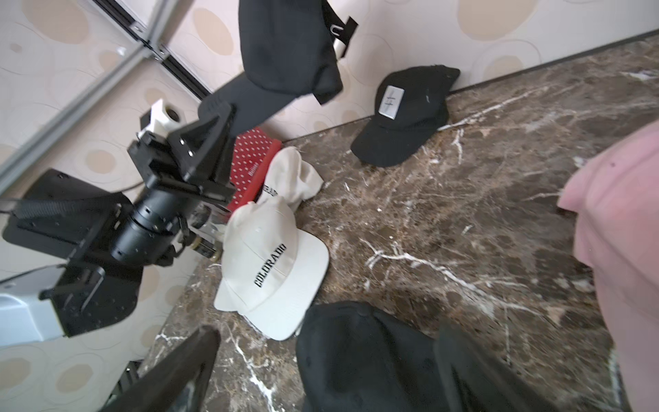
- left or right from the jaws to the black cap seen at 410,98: right
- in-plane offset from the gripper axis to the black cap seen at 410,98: 14.1 centimetres right; 6.3 centimetres up
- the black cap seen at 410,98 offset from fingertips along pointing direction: 37.9 centimetres
